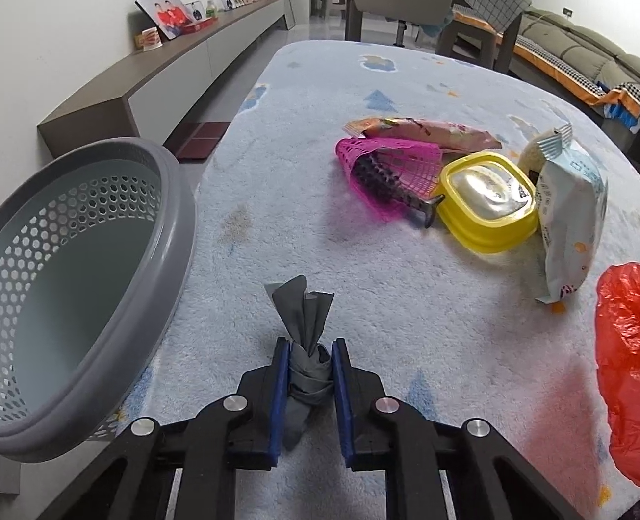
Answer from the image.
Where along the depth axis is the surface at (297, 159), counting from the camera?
21.1 centimeters
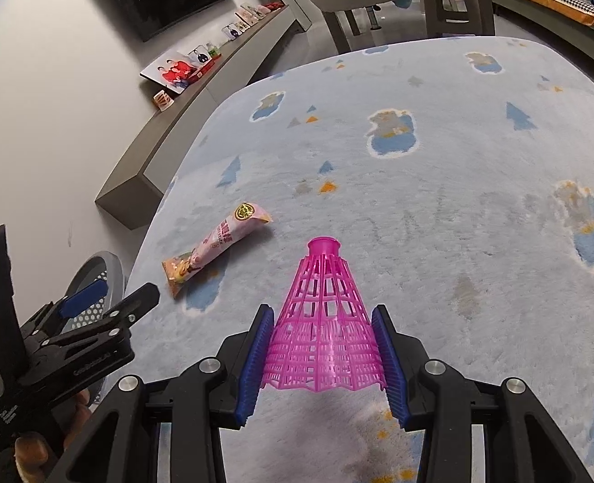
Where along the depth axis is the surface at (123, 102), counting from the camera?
92.7 centimeters
